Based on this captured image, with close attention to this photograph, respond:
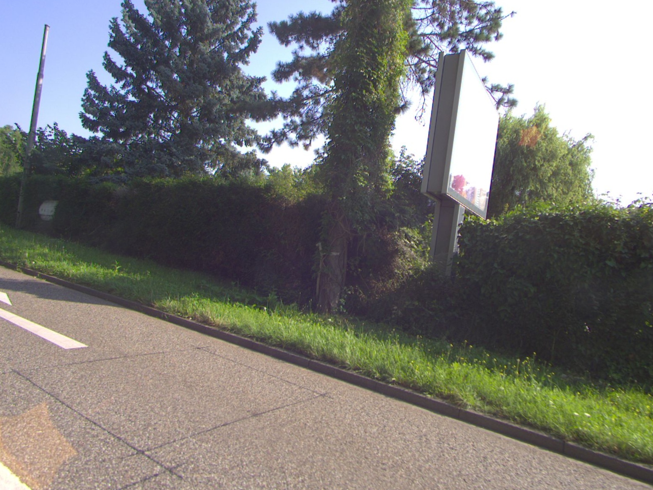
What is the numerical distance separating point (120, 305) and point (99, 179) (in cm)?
1107

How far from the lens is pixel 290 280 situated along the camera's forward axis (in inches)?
379

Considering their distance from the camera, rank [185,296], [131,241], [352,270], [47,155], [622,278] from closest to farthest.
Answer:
1. [622,278]
2. [185,296]
3. [352,270]
4. [131,241]
5. [47,155]

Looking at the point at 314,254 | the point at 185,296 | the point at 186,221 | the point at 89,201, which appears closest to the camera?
the point at 185,296

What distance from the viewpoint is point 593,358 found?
20.1 feet

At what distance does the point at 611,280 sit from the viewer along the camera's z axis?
621 centimetres

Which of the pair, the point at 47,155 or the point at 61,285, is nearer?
the point at 61,285

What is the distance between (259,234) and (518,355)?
22.1ft

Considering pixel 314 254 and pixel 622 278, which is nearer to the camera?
pixel 622 278

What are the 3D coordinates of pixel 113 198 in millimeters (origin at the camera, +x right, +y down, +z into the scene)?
(-7673, -1623, 15458)

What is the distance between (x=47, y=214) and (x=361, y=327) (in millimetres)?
17159

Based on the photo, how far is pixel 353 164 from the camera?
8387 millimetres

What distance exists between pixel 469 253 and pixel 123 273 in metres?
8.21

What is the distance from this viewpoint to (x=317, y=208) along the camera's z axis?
31.9 feet

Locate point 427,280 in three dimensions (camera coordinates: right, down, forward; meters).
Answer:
(2.01, 0.68, 8.17)

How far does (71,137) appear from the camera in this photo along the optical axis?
700 inches

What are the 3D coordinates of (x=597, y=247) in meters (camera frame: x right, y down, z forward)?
(4.18, 0.03, 6.25)

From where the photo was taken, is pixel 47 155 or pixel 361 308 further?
pixel 47 155

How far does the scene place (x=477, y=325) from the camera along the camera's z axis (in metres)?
7.18

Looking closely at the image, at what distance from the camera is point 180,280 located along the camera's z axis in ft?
33.5

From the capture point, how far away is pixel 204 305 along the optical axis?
289 inches

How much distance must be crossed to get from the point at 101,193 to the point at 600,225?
51.6 ft

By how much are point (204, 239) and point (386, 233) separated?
6.06m
